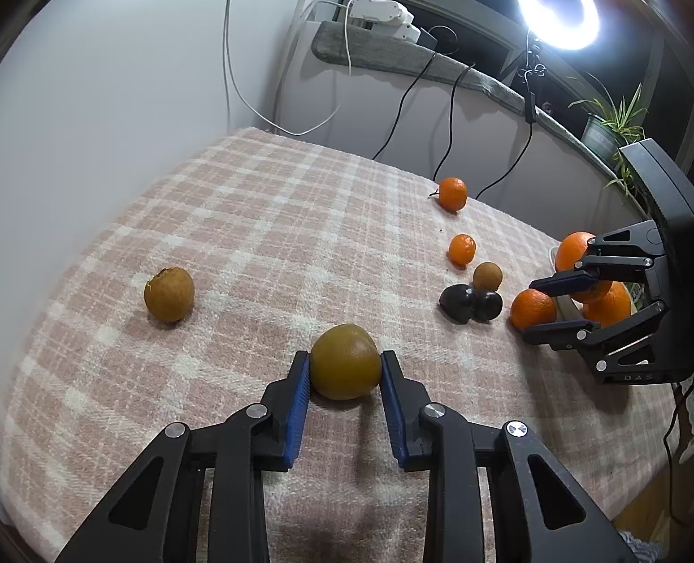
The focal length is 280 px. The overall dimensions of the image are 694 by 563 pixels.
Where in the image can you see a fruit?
(344, 367)

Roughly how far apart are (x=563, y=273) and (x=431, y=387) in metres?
0.142

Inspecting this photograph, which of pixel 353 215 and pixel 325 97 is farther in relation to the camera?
pixel 325 97

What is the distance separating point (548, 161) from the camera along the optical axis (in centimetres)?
43.4

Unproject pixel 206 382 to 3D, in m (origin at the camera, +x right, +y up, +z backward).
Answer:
(-0.061, -0.044, -0.103)

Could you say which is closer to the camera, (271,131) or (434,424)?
(434,424)

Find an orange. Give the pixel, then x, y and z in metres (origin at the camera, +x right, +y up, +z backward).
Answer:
(532, 307), at (0.134, -0.018, -0.166)

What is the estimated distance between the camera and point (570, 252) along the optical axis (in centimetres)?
18.7

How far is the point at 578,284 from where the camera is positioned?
15.4 cm

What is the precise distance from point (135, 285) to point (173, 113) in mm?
172

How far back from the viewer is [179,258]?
0.145 m

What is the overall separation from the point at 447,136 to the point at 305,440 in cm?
53.7

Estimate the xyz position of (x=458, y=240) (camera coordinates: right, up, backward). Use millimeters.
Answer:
(93, 35, -215)

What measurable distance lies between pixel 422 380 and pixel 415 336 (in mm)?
28

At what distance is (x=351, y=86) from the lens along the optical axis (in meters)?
0.408

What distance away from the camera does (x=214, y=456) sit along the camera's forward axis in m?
0.060

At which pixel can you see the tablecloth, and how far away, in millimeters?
(270,223), 192 millimeters

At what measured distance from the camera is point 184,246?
0.153 metres

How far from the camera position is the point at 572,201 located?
480mm

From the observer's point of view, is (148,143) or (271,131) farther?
(271,131)
